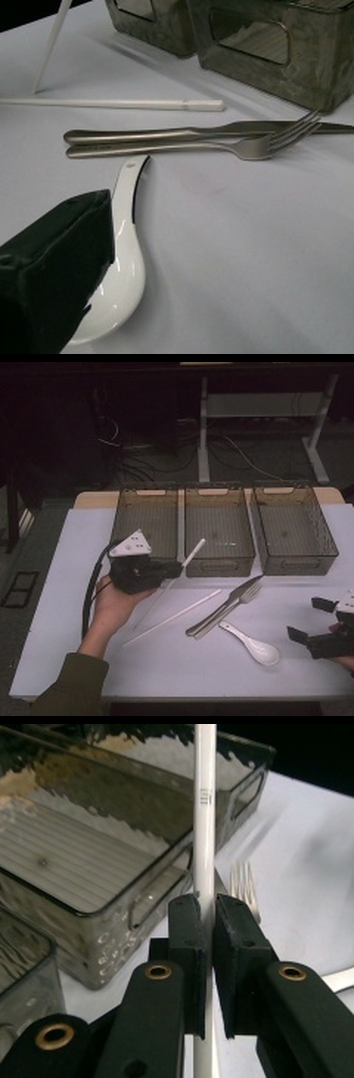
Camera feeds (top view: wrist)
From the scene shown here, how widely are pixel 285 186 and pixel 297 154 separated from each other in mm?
30

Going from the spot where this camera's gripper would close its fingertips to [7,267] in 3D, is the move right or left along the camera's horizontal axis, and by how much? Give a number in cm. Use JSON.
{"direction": "left", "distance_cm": 5.5}

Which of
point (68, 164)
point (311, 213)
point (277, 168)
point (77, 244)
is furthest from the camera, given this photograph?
point (68, 164)

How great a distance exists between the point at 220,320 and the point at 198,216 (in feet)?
0.208

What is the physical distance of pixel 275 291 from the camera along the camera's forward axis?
14.8 cm

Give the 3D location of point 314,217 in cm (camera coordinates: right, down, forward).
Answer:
(7.7, 2.3, 17.0)

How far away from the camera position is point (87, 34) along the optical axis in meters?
0.453

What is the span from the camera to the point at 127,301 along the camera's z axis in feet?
0.517

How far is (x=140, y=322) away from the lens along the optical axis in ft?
0.515

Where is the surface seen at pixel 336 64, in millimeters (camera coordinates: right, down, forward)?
(107, -76, 201)

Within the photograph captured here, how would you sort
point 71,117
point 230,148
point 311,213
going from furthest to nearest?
point 71,117 > point 230,148 > point 311,213

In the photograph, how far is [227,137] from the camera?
0.766ft

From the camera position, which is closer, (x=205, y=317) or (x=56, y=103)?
(x=205, y=317)

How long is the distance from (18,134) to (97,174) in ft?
0.361

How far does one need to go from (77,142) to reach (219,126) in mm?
113

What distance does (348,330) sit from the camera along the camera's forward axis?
127 mm

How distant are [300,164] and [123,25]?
0.310 m

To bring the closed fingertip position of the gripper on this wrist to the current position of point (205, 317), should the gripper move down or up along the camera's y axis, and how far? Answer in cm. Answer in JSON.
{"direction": "down", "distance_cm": 5.9}

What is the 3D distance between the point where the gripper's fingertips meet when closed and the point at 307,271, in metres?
0.069

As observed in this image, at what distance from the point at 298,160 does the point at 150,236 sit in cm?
10.6

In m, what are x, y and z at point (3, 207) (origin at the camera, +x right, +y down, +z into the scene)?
(-0.117, 0.021, 0.242)

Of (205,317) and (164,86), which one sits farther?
(164,86)

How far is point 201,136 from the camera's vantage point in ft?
0.779

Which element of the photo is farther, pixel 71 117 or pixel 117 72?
pixel 117 72

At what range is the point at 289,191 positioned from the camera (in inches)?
7.36

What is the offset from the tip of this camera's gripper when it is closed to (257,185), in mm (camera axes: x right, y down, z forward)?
(23, -1, 87)

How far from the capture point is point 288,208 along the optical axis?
17.8 centimetres
